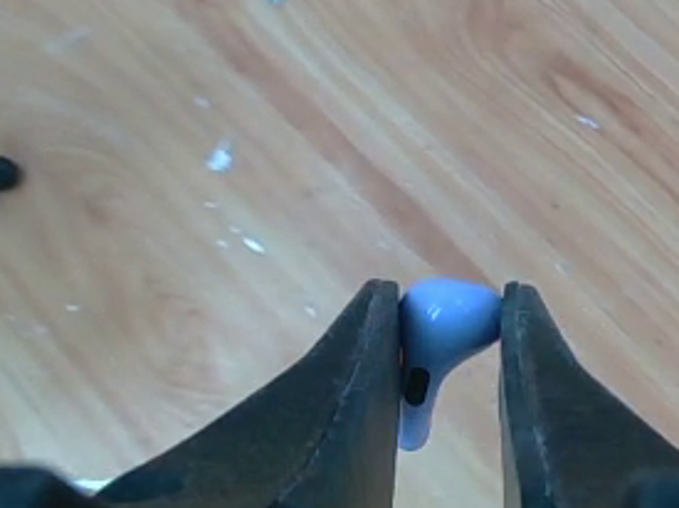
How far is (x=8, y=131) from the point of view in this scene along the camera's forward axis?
0.45 metres

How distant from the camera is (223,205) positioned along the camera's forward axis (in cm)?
42.2

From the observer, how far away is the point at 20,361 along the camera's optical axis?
421 mm

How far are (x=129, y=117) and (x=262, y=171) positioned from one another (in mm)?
66

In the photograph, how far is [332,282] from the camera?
40.7 cm

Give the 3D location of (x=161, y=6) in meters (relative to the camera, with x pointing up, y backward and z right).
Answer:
(0.113, -0.448, -0.080)

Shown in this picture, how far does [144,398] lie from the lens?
0.41 metres

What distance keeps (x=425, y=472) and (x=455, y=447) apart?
0.01 meters

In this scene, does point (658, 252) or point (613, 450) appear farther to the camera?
point (658, 252)

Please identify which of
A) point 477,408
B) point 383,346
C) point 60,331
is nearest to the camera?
point 383,346

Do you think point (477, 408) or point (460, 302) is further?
point (477, 408)

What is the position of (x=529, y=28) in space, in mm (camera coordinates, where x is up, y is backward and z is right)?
(101, -418, 85)

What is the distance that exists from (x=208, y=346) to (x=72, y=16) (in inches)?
6.57

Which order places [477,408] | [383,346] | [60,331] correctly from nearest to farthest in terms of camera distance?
[383,346]
[477,408]
[60,331]

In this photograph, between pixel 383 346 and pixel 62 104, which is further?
pixel 62 104

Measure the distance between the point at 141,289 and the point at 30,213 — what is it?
6.1cm

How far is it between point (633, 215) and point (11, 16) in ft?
0.97

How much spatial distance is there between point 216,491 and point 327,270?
1.090ft

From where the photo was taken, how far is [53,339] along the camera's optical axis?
1.380 feet

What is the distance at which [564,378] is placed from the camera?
0.10m

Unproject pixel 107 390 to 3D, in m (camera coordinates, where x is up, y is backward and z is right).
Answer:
(-0.055, -0.412, -0.092)

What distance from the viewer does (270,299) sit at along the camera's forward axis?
16.14 inches

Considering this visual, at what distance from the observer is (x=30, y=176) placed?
43.8 cm
